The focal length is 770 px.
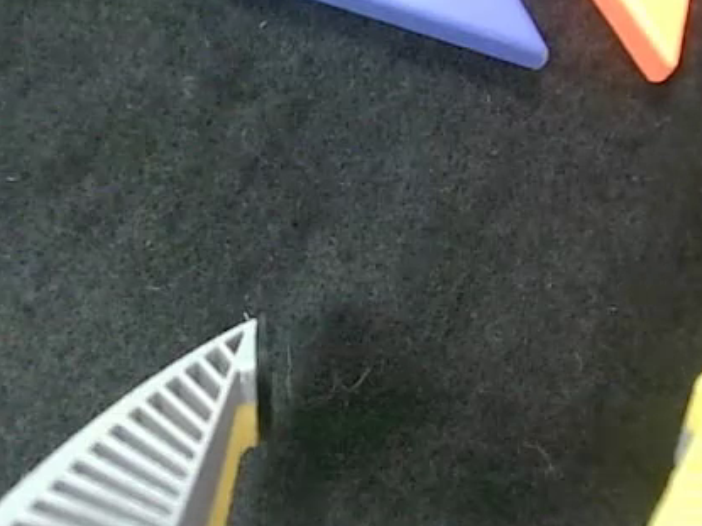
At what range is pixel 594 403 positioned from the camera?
0.139 metres

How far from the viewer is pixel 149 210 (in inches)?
5.49

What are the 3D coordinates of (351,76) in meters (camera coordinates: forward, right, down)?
(0.142, 0.000, -0.035)

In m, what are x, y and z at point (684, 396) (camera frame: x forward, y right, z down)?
(0.139, 0.058, 0.023)

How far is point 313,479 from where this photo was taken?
0.449ft

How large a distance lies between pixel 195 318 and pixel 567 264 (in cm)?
6.8

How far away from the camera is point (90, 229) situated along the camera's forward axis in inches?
5.47

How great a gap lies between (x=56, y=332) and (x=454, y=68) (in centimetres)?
8.7

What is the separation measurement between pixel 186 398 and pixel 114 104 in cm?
6.3

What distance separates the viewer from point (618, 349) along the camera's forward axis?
0.459ft

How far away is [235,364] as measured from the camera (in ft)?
0.371

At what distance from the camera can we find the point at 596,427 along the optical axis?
0.139m

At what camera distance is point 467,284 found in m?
0.140

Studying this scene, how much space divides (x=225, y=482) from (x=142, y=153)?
0.065 m

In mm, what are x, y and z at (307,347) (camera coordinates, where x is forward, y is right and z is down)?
(138, -8, 15)

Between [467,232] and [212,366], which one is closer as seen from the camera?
[212,366]

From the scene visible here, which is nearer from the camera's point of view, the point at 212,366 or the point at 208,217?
the point at 212,366

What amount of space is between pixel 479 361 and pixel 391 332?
0.016 m

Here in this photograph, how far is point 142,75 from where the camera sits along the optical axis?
0.141 meters
